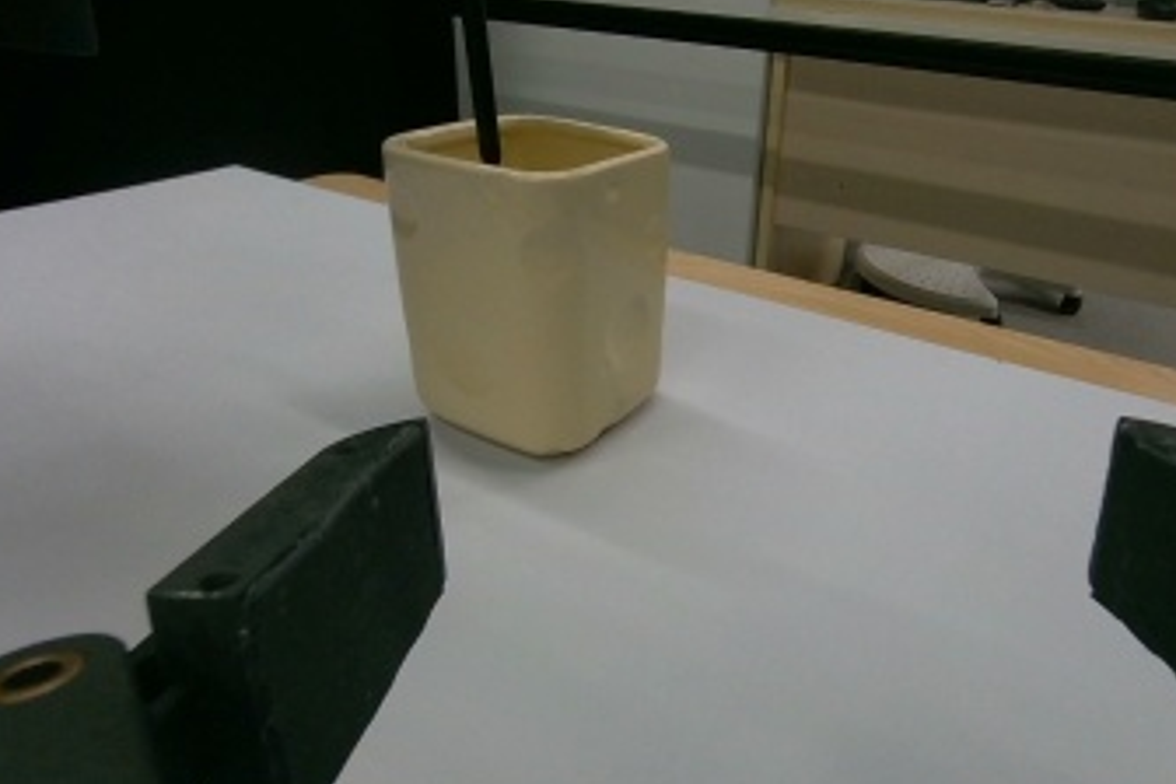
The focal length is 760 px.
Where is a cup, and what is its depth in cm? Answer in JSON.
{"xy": [526, 274], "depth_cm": 24.5}
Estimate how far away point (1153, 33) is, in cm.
108.6
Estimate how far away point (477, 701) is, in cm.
19.7
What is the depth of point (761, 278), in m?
0.522
